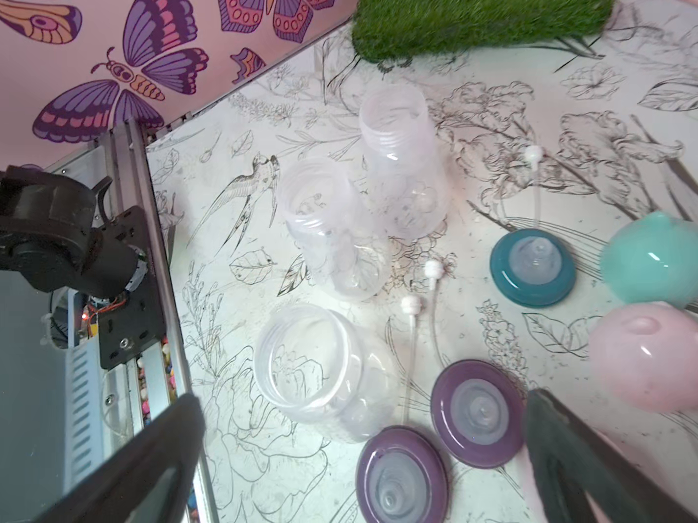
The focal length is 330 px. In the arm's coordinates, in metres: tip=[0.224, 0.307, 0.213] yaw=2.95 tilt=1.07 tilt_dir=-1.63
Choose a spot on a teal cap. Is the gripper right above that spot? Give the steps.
Teal cap: at (659, 255)
Spot straight below the gripper: (420, 441)
Gap right in the image ≈ 0.187 m
Gap up in the image ≈ 0.109 m
Image right, in the arm's axes = (cos(yaw), sin(yaw)) = (cos(2.95), sin(2.95)) = (-0.982, 0.190)
Image up, in the arm's axes = (-sin(yaw), cos(yaw)) = (-0.190, -0.982)
Move = gap right × image right + gap up × image up = 0.187 × (-0.982, 0.190) + 0.109 × (-0.190, -0.982) = (-0.204, -0.072) m
New position = tip + move = (0.224, 0.307) + (-0.204, -0.072) = (0.020, 0.235) m
Distance to move = √((-0.204)² + (-0.072)²) = 0.216 m
Lined up (within 0.02 m)? 0.216 ≥ 0.02, so no
